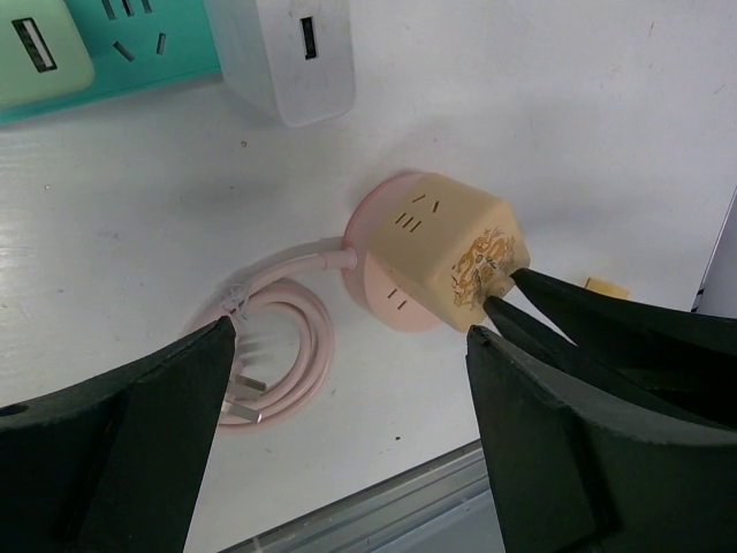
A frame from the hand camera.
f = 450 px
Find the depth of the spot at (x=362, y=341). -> 317 mm
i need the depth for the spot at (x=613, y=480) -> 62 mm
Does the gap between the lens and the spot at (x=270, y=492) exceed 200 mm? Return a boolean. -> true
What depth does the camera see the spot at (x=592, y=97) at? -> 350 mm
